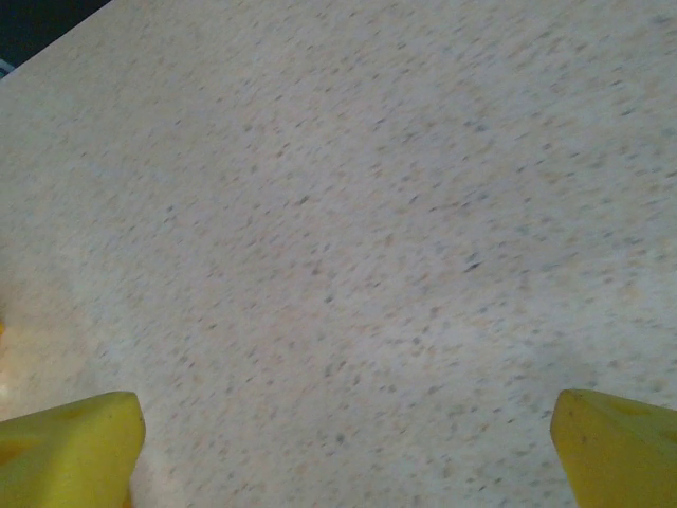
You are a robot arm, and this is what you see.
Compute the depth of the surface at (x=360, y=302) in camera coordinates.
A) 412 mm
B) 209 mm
B

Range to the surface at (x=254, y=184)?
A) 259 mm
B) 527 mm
A

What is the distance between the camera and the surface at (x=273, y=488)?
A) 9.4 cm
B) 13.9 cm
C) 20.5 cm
C

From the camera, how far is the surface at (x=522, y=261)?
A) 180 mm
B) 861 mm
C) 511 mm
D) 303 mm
A

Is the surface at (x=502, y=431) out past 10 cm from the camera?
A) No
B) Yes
B

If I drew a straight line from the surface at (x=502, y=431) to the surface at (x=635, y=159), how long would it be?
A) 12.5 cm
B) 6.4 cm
A

